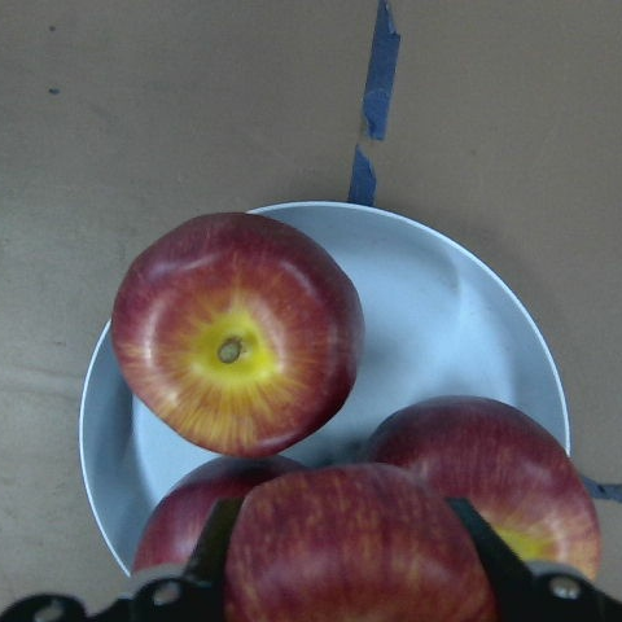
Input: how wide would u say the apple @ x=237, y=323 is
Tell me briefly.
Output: roughly 7.1 centimeters
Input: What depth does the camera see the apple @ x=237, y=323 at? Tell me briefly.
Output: 17.2 centimeters or so.
